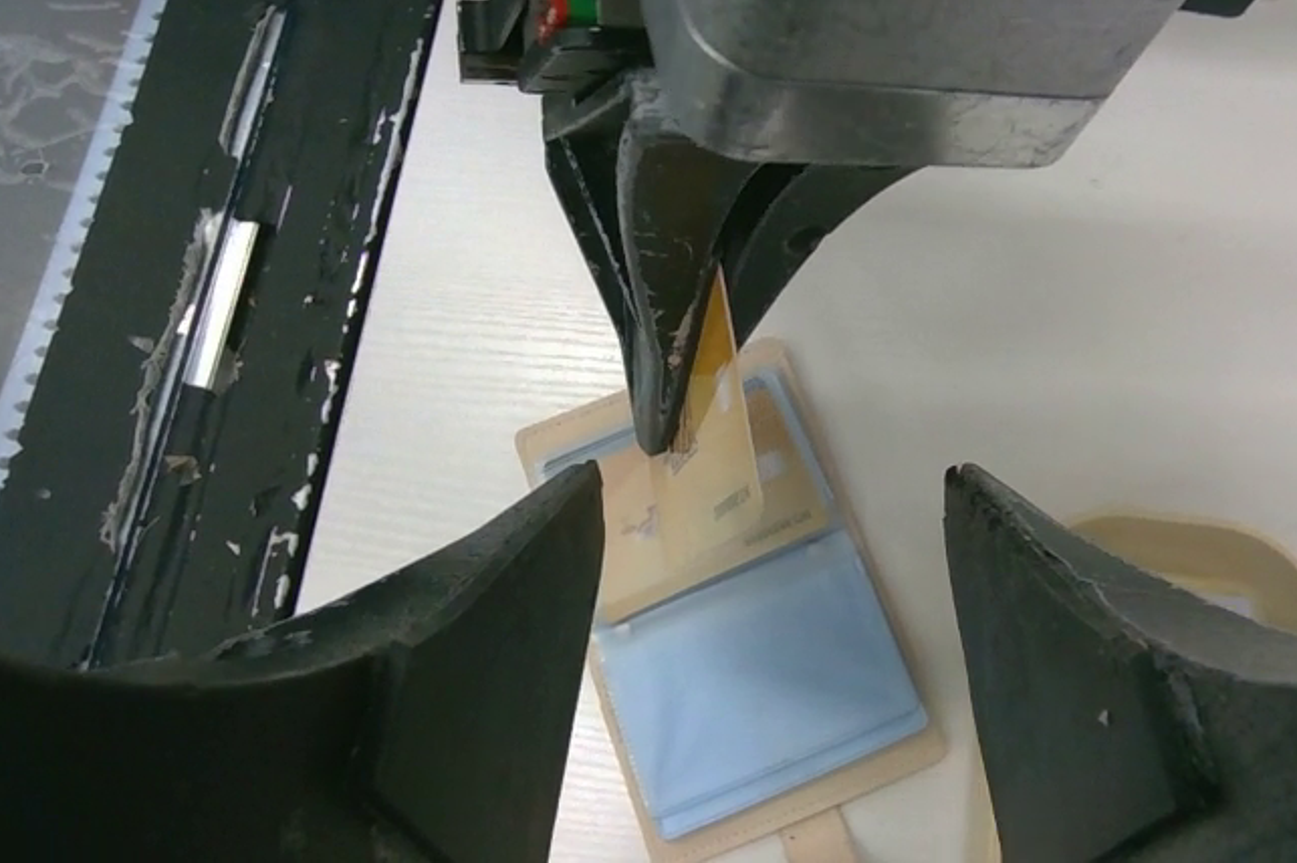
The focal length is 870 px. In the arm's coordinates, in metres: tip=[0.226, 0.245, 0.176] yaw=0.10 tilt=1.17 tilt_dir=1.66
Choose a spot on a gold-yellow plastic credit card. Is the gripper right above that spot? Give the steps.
Gold-yellow plastic credit card: at (698, 468)
Spot straight below the gripper: (771, 559)
Offset right in the picture: about -0.018 m
Offset up in the picture: about 0.014 m
Picture right, in the arm's axes = (cos(yaw), sin(yaw)) = (cos(0.10), sin(0.10)) = (0.995, 0.100)
Picture up, in the arm's axes = (-sin(yaw), cos(yaw)) = (-0.100, 0.995)
Move = offset right * picture right + offset up * picture up = -0.018 * (0.995, 0.100) + 0.014 * (-0.100, 0.995) = (-0.019, 0.012) m
Target = tip + move = (0.226, 0.245) + (-0.019, 0.012) = (0.207, 0.257) m
Length of the move = sqrt((-0.019)^2 + 0.012^2) = 0.022 m
Lined up (within 0.02 m)? 0.022 >= 0.02, so no
